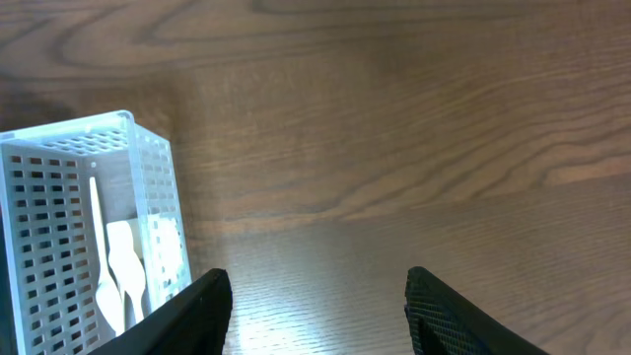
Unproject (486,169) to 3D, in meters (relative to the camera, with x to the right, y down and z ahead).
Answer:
(0.191, -0.008, 0.350)

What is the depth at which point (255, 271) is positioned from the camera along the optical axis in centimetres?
35.1

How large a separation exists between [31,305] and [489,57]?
0.51 m

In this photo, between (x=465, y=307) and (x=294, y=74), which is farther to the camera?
(x=294, y=74)

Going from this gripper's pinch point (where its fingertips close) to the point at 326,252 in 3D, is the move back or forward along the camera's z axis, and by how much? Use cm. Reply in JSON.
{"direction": "forward", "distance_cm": 25.5}

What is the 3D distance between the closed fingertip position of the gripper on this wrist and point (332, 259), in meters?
0.26

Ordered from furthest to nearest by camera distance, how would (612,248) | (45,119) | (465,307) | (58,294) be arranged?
(45,119) > (612,248) > (58,294) > (465,307)

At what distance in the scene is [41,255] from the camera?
295 millimetres

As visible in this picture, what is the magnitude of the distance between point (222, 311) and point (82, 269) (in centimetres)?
33.5

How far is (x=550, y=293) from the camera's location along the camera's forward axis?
341 millimetres

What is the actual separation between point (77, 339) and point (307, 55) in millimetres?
379

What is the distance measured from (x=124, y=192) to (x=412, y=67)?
352mm

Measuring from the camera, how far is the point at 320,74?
0.36 meters

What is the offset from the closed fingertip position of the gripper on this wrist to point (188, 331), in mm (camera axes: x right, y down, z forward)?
(-27, -1, -26)

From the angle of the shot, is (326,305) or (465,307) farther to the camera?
(326,305)

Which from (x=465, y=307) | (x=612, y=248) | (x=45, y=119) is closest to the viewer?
(x=465, y=307)

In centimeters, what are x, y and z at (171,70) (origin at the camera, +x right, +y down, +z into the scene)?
(-16.3, -12.1, 36.6)

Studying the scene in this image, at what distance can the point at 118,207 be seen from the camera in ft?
1.17

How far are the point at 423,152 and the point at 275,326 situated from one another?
0.25m

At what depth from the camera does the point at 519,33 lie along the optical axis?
357 mm

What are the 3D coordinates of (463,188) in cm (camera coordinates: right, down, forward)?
(16.6, 1.4, 35.0)

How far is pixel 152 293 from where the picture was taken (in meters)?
0.26

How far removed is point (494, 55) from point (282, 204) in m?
0.29

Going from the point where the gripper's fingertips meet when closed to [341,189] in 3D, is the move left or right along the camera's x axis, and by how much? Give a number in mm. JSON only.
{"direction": "right", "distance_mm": 32}

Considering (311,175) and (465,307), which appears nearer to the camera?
(465,307)

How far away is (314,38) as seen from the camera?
363 mm

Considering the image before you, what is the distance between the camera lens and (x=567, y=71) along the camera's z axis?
1.158 ft
